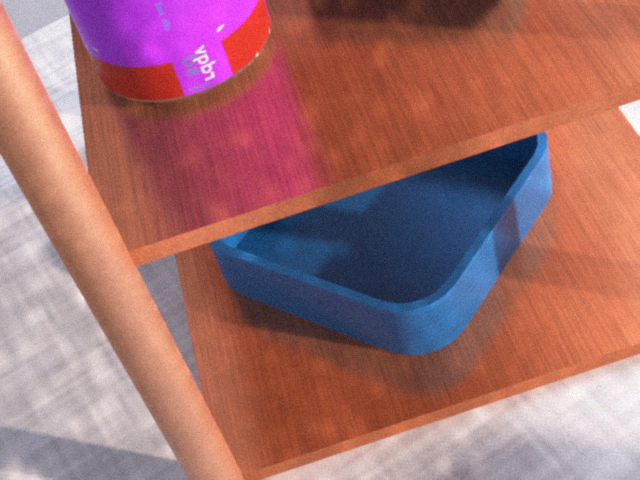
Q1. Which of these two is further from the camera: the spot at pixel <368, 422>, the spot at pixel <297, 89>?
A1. the spot at pixel <368, 422>

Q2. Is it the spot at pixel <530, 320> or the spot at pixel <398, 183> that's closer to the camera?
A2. the spot at pixel <530, 320>

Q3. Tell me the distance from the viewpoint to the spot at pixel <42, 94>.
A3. 32 centimeters

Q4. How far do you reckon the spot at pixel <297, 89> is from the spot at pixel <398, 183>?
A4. 17 centimeters

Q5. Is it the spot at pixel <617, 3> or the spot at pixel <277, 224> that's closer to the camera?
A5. the spot at pixel <617, 3>

